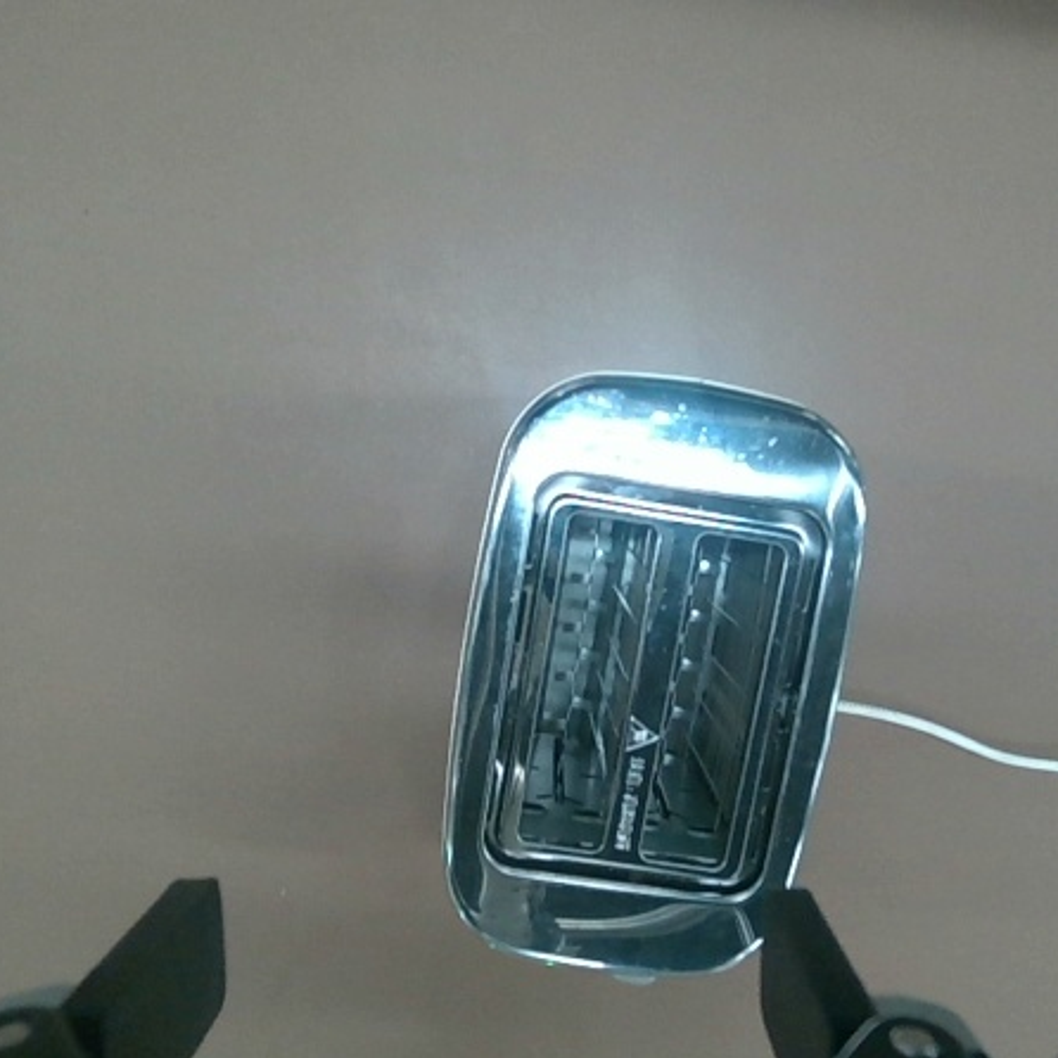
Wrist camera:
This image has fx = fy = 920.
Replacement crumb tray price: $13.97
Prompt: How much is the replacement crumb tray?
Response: The replacement crumb tray costs $13.97.

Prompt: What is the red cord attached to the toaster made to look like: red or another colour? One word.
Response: White

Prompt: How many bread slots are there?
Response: Two slots

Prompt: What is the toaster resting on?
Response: The toaster is on a plain brownish-grey surface.

Prompt: Where along the depth axis is the toaster located at 653,712, counting from the camera in millimeters?
Response: 375

Prompt: Report the longest visible dimension of the toaster located at 653,712. Measure in millimeters.
Response: 249

Prompt: From this photo, how wide is the toaster located at 653,712 in millimeters?
Response: 154

